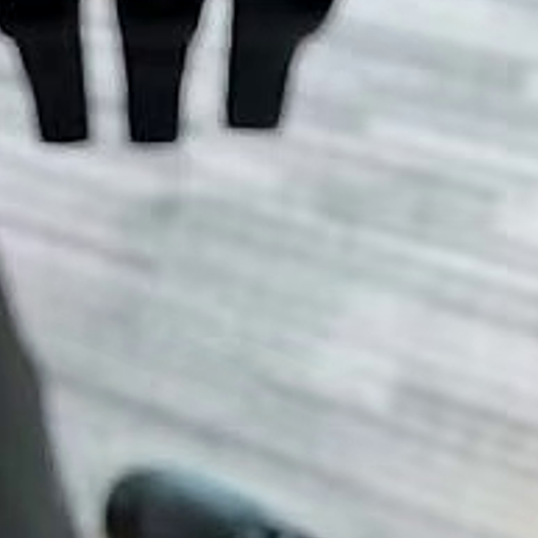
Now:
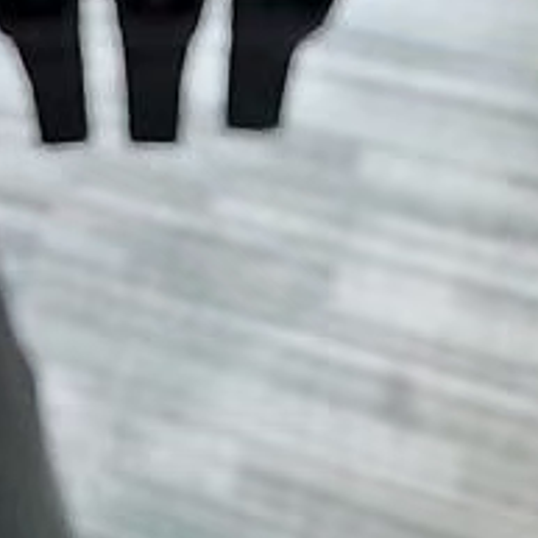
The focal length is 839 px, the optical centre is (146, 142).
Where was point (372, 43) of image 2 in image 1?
out of view
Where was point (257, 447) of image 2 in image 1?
[416, 364]
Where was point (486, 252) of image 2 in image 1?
out of view
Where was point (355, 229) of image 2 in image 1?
[517, 152]
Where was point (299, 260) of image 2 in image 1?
[458, 182]
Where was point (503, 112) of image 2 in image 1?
out of view
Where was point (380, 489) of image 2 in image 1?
out of view
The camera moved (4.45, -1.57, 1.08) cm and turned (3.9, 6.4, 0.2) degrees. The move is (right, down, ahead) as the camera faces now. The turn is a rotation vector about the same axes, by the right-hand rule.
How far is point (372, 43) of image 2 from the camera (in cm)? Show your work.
Same point in image 1: out of view, so can't triangulate
Estimated depth ≈ 68.2 cm
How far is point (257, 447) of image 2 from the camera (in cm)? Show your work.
Same point in image 1: (416, 364)
Lens distortion: small
With the camera's turn undone = (416, 364) rotated by (-3.9, -6.4, -0.2) degrees = (321, 418)
Disparity in x = 321 - 257 = 64 px
Pixels from centre = 321 - 146 = 175 px
Depth = (focal length * move right - pixels from centre * move ahead) / disparity = (839 * 4.45 - 175 * 1.08) / 64 = (3733.55 - 189) / 64 = 3544.55 / 64 = 55.4 cm
